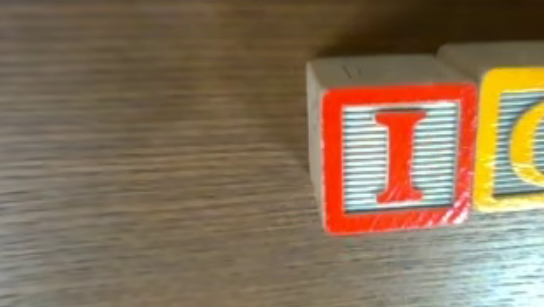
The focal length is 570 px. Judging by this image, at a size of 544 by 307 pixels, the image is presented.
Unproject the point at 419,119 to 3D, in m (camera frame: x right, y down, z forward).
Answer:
(0.026, -0.006, 0.098)

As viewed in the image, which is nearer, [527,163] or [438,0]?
[527,163]

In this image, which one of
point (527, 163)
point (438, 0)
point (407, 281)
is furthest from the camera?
point (407, 281)

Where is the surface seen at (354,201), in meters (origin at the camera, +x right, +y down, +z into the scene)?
(0.015, 0.009, 0.104)

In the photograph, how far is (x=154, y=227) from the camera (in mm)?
138

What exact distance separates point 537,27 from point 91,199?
10.9 cm

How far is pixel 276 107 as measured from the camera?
0.424ft

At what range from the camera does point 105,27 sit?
12.4 cm

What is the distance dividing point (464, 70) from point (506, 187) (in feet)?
0.08

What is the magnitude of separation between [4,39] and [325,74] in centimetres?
6.5

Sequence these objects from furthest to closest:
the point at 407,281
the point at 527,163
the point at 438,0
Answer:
the point at 407,281, the point at 438,0, the point at 527,163

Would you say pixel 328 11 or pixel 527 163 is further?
pixel 328 11

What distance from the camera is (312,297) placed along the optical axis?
146 mm

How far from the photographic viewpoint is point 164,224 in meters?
0.14

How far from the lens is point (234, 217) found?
13.8 cm

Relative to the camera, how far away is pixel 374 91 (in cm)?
9.7

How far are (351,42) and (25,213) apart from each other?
0.268 feet

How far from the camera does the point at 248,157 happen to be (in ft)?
0.44

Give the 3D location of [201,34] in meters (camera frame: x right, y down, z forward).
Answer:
(-0.014, -0.025, 0.124)

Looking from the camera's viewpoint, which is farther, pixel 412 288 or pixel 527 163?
pixel 412 288

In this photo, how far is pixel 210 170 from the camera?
13.4 centimetres

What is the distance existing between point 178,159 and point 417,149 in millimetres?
57
